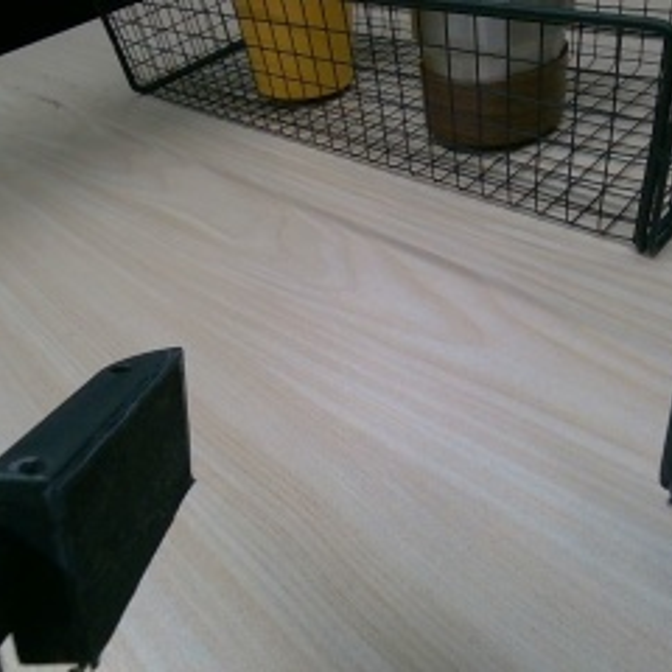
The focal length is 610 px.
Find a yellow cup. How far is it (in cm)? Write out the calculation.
Position in the image: (295, 29)
Opposite edges: (250, 50), (351, 50)
Size in the image = 351 − 250 = 101 px
Real size ≈ 5.8 cm
Depth = focal length × real size ÷ size in the image = 610 × 5.8 ÷ 101 = 35.0 cm
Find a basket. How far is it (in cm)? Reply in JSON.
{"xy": [558, 88], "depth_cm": 27.3}
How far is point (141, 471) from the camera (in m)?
0.081
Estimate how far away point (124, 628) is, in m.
0.151
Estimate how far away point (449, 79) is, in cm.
26.7
